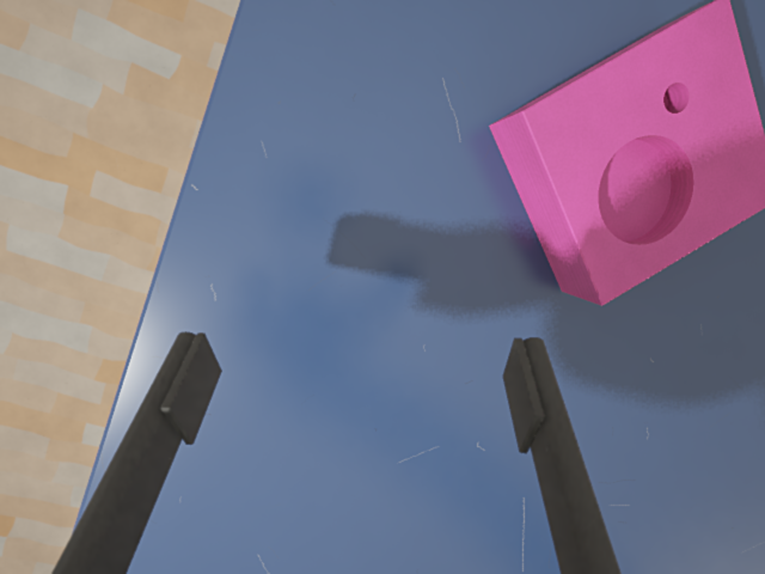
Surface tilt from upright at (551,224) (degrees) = 0
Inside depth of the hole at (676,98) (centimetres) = 0.9
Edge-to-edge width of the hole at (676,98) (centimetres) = 1.1
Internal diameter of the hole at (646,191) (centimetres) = 4.0
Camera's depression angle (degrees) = 75
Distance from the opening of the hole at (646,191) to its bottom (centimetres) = 1.0
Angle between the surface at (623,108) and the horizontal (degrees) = 0
